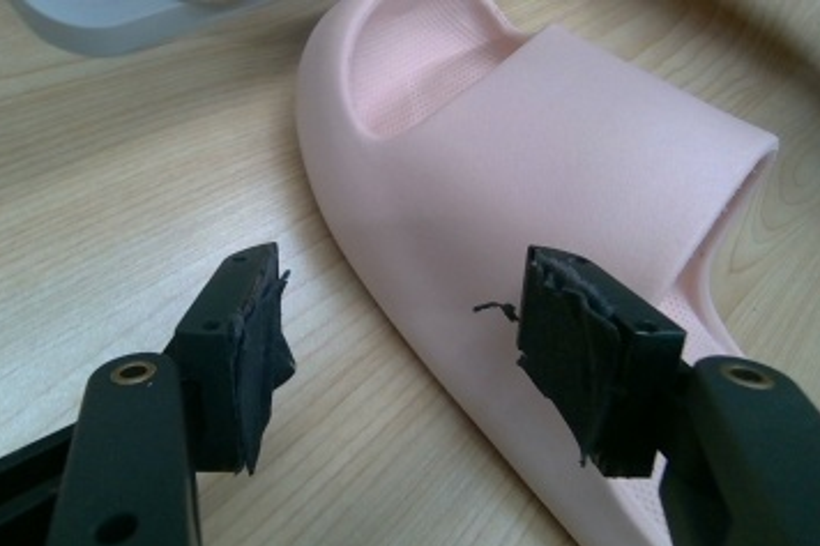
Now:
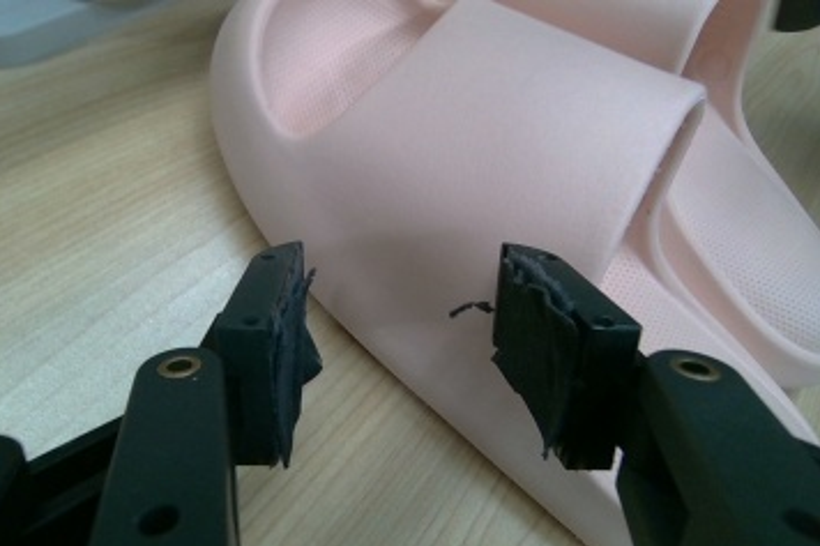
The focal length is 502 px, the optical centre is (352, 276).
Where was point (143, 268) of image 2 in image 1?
[217, 256]
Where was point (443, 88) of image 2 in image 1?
[522, 112]
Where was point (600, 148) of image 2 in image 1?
[672, 182]
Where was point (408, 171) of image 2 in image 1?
[484, 188]
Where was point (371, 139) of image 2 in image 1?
[451, 154]
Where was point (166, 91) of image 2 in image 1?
[246, 89]
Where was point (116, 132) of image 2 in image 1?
[198, 125]
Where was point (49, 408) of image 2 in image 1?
hidden
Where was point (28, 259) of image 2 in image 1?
[113, 237]
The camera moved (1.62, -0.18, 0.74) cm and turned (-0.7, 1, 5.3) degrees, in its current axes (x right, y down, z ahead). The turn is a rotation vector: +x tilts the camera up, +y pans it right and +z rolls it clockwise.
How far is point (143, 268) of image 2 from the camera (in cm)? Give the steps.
Same point in image 1: (217, 256)
Lens distortion: small
Corrected for the turn = (217, 256) rotated by (0.7, -1, -5.3) degrees = (206, 263)
Parallax in x = 206 - 143 = 63 px
Pixels from centre = 206 - 352 = -146 px
Depth = (focal length * move right - pixels from centre * move ahead) / parallax = (502 * 1.62 - (-146) * 0.74) / 63 = (813.24 - (-108.04)) / 63 = 921.28 / 63 = 14.6 cm
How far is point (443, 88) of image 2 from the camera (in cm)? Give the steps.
Same point in image 1: (522, 112)
Lens distortion: small
Corrected for the turn = (522, 112) rotated by (0.7, -1, -5.3) degrees = (497, 92)
Parallax in x = 497 - 443 = 54 px
Pixels from centre = 497 - 352 = 145 px
Depth = (focal length * move right - pixels from centre * move ahead) / parallax = (502 * 1.62 - 145 * 0.74) / 54 = (813.24 - 107.3) / 54 = 705.94 / 54 = 13.1 cm
